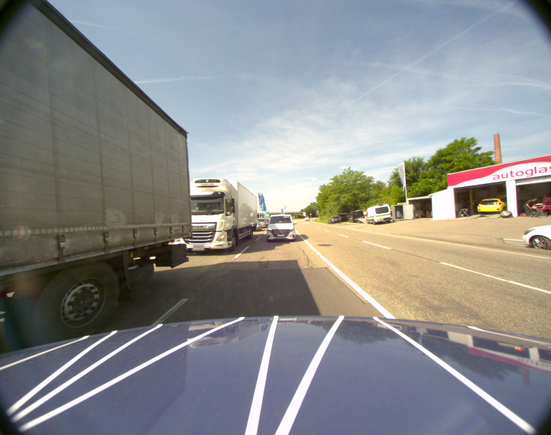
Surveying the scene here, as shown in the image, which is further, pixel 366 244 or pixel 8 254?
pixel 366 244

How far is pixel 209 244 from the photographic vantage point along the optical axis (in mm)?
8364

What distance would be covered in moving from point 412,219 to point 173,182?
1099 inches

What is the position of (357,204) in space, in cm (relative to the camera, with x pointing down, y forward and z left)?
(-360, 4535, -1902)

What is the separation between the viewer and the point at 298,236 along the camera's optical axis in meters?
18.1

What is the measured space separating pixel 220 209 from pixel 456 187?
24.3 meters

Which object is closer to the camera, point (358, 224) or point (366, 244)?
point (366, 244)

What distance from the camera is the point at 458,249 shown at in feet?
31.8

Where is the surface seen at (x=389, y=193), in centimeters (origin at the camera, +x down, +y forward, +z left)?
(-791, 5930, -3469)

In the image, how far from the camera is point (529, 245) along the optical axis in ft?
25.3

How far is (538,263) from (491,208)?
16818 millimetres

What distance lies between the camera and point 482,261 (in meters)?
6.92

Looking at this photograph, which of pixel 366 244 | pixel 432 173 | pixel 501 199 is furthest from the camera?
pixel 432 173

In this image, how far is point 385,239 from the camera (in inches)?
555

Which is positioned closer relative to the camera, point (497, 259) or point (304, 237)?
point (497, 259)

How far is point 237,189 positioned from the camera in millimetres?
10063

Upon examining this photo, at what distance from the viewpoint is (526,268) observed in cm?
597

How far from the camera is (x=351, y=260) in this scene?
300 inches

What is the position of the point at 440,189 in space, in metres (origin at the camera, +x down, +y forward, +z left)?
(-4.60, 29.39, -24.85)

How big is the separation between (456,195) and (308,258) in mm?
26330

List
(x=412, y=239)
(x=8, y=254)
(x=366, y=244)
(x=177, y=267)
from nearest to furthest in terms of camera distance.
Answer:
(x=8, y=254), (x=177, y=267), (x=366, y=244), (x=412, y=239)

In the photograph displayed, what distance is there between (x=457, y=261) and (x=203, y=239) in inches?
392

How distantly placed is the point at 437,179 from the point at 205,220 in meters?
37.5
